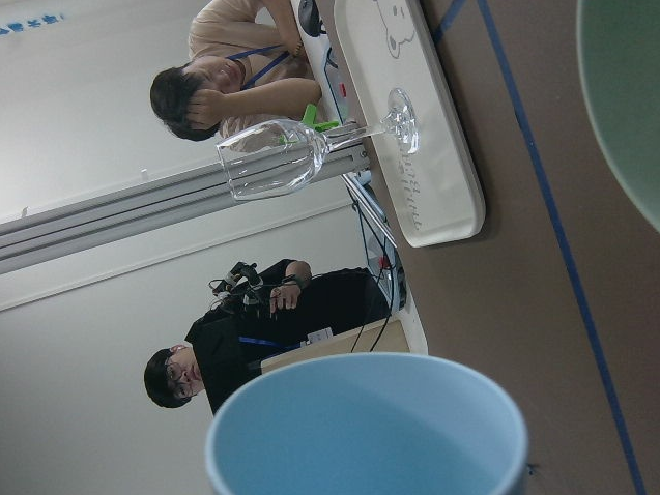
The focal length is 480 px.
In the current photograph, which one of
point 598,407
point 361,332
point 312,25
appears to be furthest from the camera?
point 361,332

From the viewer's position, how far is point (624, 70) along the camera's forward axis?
16.4 centimetres

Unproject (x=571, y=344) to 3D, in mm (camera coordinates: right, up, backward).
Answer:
(169, -68, -337)

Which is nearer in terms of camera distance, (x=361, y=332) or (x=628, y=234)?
(x=628, y=234)

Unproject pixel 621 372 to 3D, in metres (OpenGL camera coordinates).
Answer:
(0.178, -0.076, -0.293)

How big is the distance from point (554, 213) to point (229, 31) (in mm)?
1429

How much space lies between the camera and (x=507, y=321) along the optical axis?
428 mm

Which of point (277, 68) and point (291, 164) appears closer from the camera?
point (291, 164)

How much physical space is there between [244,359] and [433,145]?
0.958 m

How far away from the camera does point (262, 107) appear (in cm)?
134.2

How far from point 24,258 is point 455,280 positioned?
54.5cm

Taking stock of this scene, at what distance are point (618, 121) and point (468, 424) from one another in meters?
0.119

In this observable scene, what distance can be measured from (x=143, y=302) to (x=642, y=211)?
8.505 ft

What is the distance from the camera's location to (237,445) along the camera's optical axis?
0.164 m

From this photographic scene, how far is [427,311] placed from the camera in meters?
0.660

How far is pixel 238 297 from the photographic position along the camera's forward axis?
1.379 m

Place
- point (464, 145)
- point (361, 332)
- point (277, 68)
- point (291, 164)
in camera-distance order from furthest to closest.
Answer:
point (277, 68)
point (361, 332)
point (291, 164)
point (464, 145)

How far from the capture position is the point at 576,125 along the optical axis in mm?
266

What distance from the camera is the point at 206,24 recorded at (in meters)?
1.487

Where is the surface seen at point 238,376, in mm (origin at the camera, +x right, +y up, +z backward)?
(-239, -339, -1263)

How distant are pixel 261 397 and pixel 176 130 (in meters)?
1.254

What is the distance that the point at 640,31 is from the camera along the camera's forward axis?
0.161m

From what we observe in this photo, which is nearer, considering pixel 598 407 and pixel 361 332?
pixel 598 407
